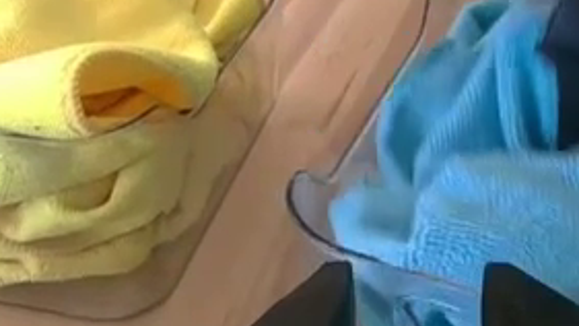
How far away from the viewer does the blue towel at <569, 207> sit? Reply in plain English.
The picture puts the blue towel at <569, 207> at a depth of 7.7 inches.
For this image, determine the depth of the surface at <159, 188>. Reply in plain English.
The picture puts the surface at <159, 188> at a depth of 12.4 inches.
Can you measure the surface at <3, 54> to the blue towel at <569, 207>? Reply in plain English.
Taking depth into account, the surface at <3, 54> and the blue towel at <569, 207> are 9.3 inches apart.
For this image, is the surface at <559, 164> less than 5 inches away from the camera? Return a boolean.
false
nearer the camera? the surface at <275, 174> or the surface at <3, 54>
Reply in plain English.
Of the surface at <3, 54> and the surface at <275, 174>, the one nearer the lens is the surface at <3, 54>.
